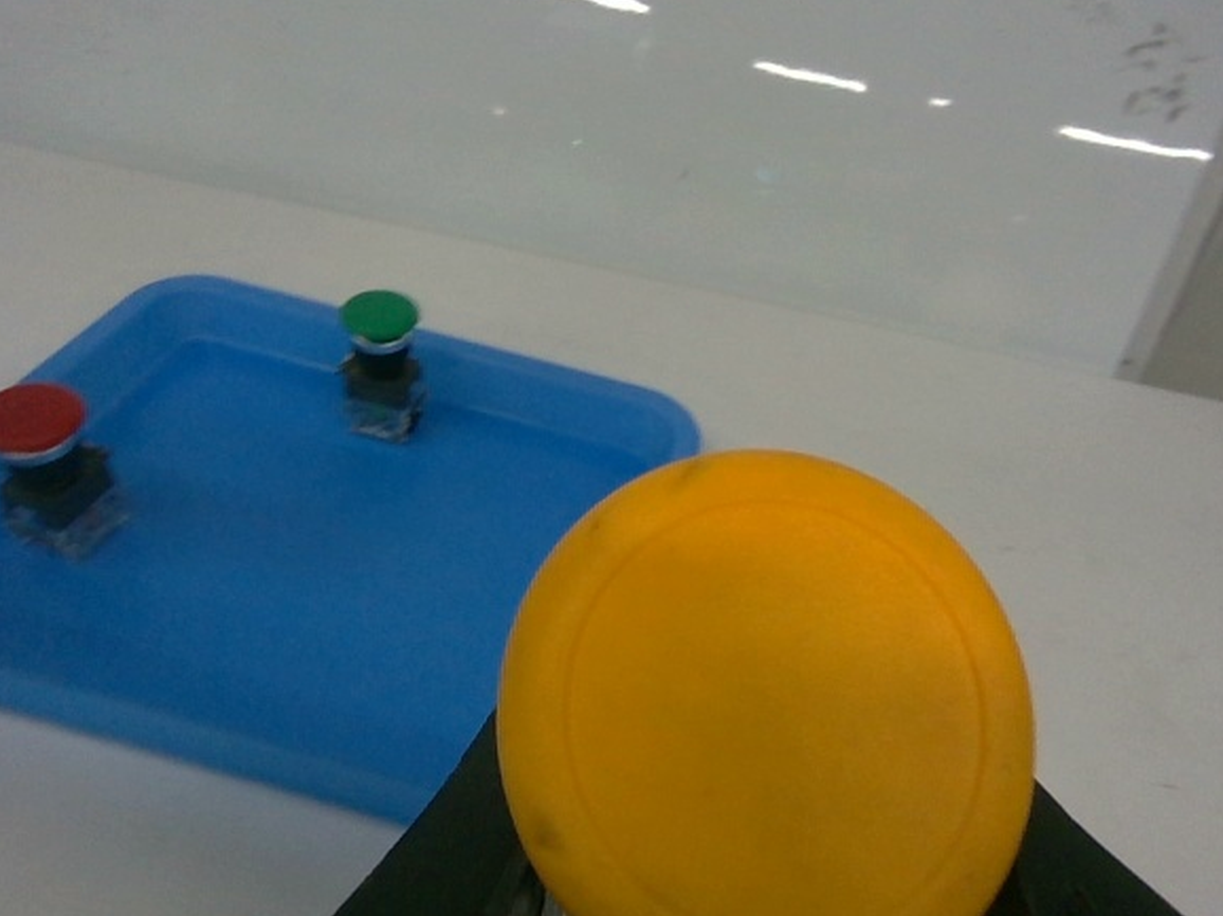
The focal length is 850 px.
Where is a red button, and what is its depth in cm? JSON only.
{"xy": [30, 422], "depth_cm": 33.0}
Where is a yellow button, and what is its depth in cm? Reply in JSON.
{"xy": [767, 682], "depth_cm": 6.4}
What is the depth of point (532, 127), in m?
0.604
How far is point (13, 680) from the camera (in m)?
0.295
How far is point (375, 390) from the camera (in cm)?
42.6
